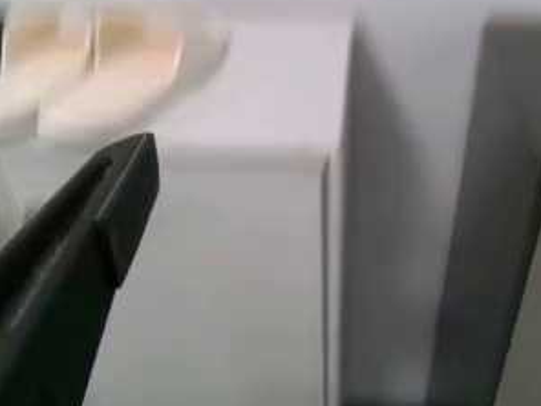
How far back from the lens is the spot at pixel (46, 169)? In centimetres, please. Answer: Approximately 53.7 cm.
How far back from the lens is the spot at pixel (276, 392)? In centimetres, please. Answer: Approximately 75.0 cm.
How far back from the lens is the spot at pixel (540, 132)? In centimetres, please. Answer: Approximately 49.8 cm.
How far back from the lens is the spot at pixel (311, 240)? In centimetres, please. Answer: Approximately 54.9 cm.
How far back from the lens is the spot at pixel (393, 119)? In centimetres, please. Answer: Approximately 80.7 cm.
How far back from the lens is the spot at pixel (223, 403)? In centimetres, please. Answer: Approximately 79.3 cm.
